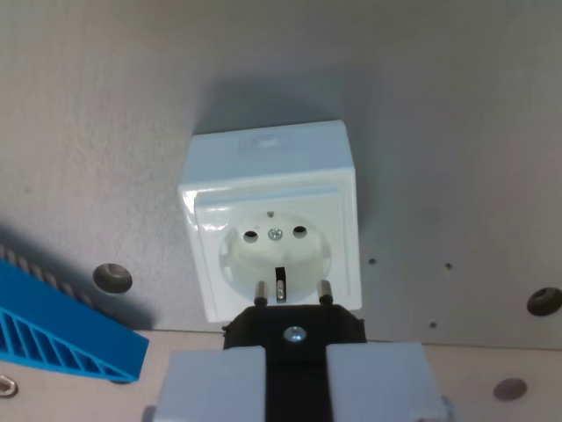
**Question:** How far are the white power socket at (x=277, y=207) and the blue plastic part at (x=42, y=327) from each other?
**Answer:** Around 12.3 cm.

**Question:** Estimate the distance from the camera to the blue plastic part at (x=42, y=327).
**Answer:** Around 22.9 cm.

